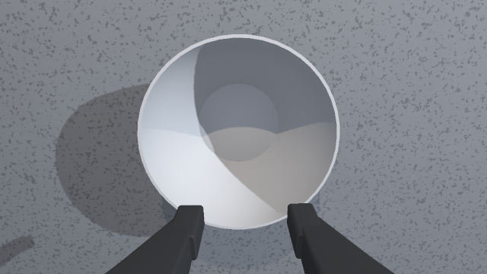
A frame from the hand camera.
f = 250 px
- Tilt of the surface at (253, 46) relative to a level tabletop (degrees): 71
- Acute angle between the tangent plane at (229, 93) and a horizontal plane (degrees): 0
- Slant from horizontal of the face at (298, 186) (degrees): 69
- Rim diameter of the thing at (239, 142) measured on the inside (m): 0.133
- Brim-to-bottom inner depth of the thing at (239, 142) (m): 0.057
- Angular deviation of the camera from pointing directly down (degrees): 15
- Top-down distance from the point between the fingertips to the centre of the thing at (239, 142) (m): 0.009
